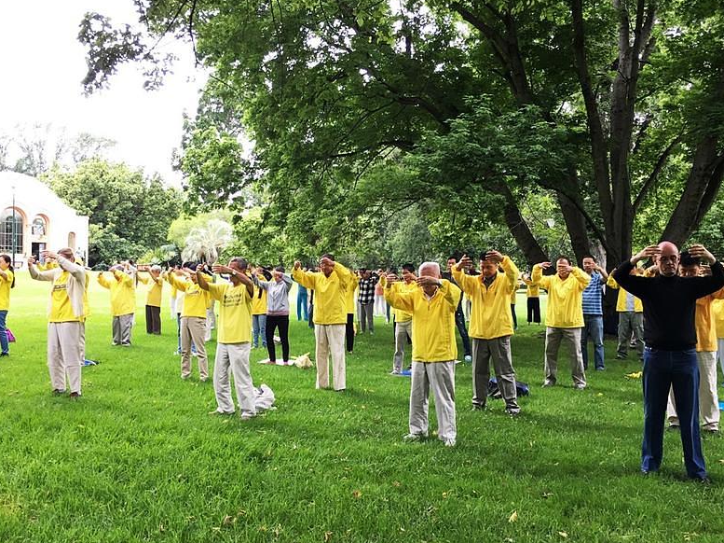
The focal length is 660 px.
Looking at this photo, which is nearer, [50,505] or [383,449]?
[50,505]

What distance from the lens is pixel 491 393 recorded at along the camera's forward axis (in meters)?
9.90

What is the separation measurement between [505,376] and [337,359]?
2.68 m

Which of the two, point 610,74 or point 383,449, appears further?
point 610,74

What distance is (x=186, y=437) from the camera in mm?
6957

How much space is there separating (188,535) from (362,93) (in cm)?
1317

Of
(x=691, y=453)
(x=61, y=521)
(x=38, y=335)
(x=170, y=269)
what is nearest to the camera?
(x=61, y=521)

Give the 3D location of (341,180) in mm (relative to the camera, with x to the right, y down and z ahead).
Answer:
(-566, -2505, 18092)

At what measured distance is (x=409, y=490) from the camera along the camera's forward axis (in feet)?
18.4

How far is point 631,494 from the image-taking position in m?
5.59

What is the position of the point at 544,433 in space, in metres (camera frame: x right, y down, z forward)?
(2.08, 1.84, 7.60)

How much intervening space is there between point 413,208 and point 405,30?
20.3 m

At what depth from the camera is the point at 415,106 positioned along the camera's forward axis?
17.5 meters

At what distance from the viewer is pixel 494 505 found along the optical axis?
527 cm

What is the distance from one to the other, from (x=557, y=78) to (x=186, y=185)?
1061 centimetres

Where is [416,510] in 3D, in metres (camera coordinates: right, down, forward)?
(0.42, 1.85, 5.16)

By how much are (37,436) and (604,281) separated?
1074cm

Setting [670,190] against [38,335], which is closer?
[38,335]

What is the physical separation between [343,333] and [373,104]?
8163 millimetres

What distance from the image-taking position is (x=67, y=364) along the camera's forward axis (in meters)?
8.88

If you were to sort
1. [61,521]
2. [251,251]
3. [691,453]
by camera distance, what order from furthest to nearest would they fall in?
[251,251]
[691,453]
[61,521]

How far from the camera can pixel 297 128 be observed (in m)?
16.0

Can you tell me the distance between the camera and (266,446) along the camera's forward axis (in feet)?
22.1
